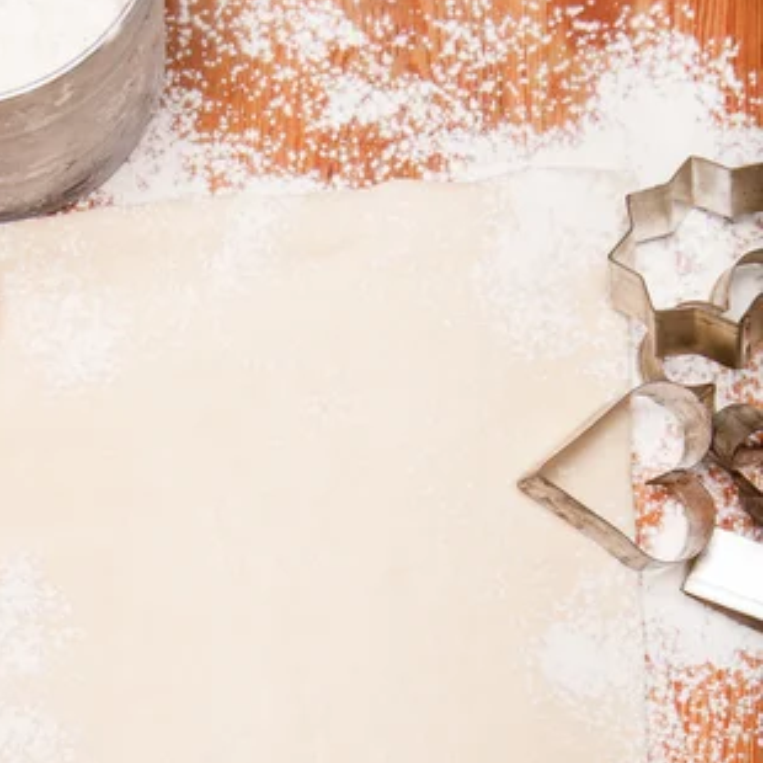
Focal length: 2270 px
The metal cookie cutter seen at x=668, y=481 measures 4.8 centimeters across.
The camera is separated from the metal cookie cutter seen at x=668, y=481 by 64.0 centimeters.
